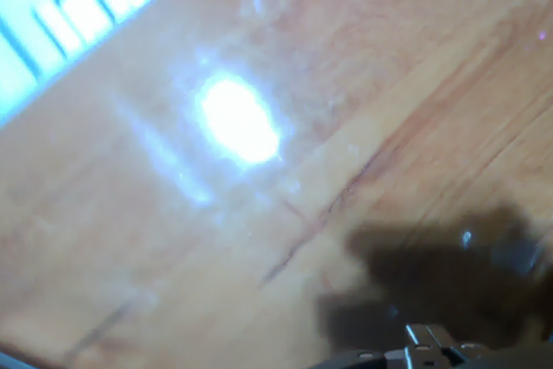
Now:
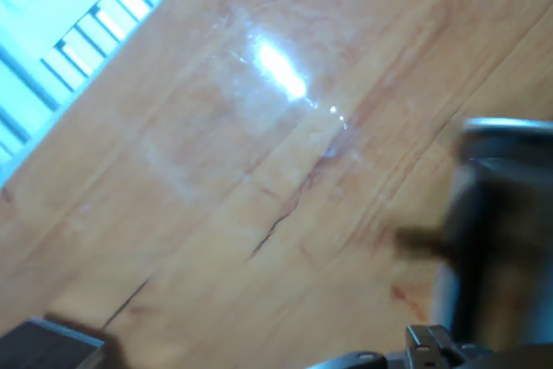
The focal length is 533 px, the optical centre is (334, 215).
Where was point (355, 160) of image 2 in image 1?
[396, 181]
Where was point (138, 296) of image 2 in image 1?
[113, 326]
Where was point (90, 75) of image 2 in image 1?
[90, 41]
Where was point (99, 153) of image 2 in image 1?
[88, 139]
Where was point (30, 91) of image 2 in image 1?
[10, 54]
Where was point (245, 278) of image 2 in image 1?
[250, 310]
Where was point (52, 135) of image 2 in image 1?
[28, 110]
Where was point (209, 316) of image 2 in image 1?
[199, 355]
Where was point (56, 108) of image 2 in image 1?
[39, 73]
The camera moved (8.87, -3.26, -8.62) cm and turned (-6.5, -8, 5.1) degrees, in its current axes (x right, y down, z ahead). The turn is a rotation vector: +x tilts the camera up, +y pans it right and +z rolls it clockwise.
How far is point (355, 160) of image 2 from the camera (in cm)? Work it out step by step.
In image 1: (396, 181)
Lens distortion: small
With the camera's turn undone = (396, 181) rotated by (6.5, 8, -5.1) degrees = (468, 109)
Disparity in x = 468 - 355 = 113 px
Pixels from centre = 468 - 334 = 134 px
Depth = (focal length × move right - pixels from centre × move ahead) / disparity = (533 × 8.87 - 134 × (-8.62)) / 113 = (4727.71 - (-1155.08)) / 113 = 5882.79 / 113 = 52.1 cm
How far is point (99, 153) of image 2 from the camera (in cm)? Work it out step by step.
In image 1: (88, 139)
Lens distortion: small
With the camera's turn undone = (88, 139) rotated by (6.5, 8, -5.1) degrees = (161, 100)
Disparity in x = 161 - 99 = 62 px
Pixels from centre = 161 - 334 = -173 px
Depth = (focal length × move right - pixels from centre × move ahead) / disparity = (533 × 8.87 - (-173) × (-8.62)) / 62 = (4727.71 - 1491.26) / 62 = 3236.45 / 62 = 52.2 cm
